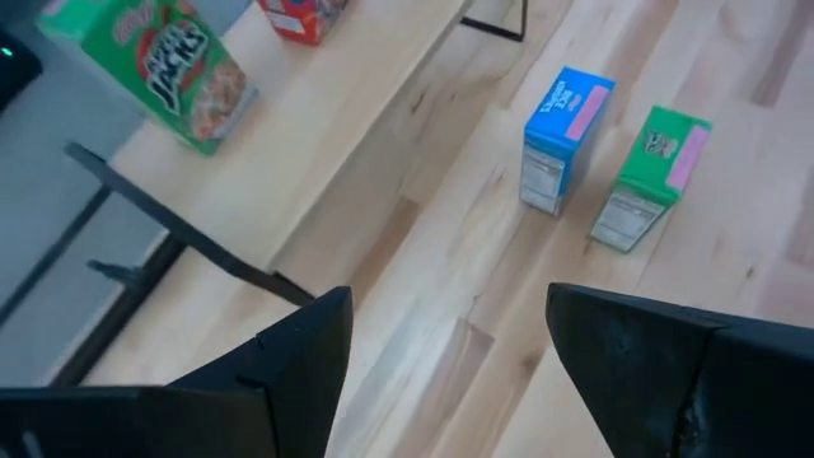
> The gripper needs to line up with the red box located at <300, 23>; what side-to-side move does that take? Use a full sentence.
The left/right displacement of the red box located at <300, 23> relative to the tool tip is 4.0 in to the left.
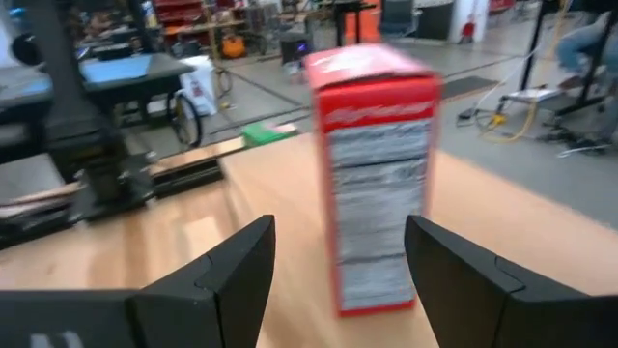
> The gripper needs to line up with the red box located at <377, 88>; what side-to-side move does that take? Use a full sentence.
The left/right displacement of the red box located at <377, 88> relative to the tool tip is 0.5 in to the right.
